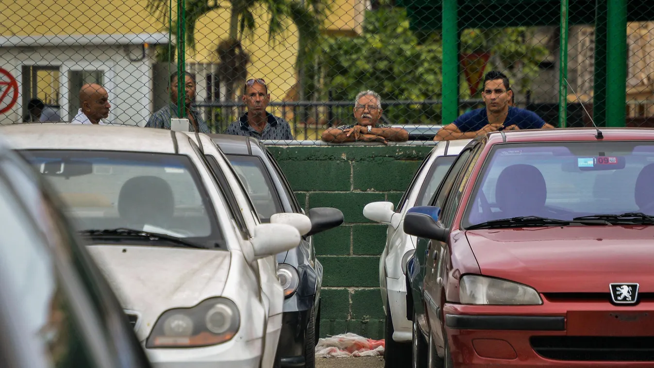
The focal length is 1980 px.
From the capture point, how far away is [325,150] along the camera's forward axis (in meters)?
18.7

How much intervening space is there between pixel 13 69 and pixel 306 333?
11.8 m

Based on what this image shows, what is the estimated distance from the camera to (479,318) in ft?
28.8

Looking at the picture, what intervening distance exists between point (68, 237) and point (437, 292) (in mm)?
6802

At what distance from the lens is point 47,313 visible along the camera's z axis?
2883 millimetres

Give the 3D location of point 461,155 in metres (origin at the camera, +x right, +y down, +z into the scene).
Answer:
(0.86, -0.18, 12.65)

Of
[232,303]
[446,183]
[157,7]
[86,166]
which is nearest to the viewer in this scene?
[232,303]

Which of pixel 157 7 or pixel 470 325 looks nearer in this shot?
pixel 470 325

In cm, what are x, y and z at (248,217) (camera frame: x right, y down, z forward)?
(-40, 17, 1019)

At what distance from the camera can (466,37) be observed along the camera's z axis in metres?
58.1

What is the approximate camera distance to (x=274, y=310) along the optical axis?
9.45 meters

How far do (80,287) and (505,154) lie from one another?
8.02 meters

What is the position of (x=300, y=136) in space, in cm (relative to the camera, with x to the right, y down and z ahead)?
(-30, -54, 2247)

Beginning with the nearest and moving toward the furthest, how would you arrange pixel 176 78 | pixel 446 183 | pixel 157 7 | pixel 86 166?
pixel 86 166 → pixel 446 183 → pixel 176 78 → pixel 157 7

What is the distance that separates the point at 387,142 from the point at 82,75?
8.75m

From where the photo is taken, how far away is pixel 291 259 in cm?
1220

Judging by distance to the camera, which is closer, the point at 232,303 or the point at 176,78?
the point at 232,303

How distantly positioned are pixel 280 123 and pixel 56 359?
16994 millimetres

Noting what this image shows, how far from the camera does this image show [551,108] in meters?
20.5

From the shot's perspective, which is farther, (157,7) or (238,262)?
(157,7)

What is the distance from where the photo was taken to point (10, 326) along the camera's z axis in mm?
2732

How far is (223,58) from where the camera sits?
115 feet

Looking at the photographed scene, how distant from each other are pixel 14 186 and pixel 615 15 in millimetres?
17944
